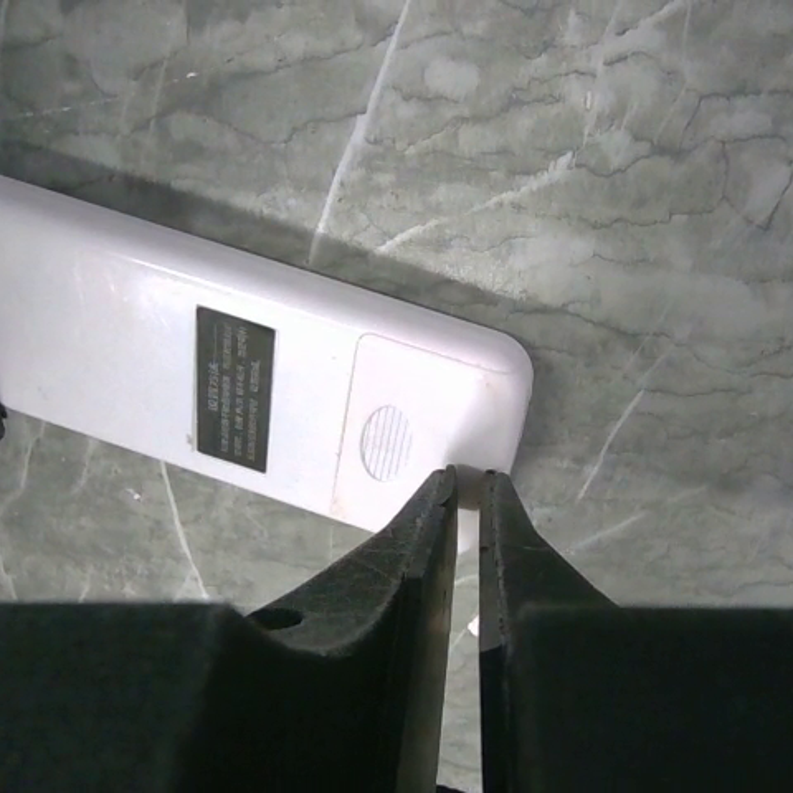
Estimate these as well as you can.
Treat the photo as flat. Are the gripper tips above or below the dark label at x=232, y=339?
below

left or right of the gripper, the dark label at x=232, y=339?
left

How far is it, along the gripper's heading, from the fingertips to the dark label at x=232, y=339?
0.020 metres

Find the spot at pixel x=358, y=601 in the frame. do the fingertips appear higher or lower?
higher

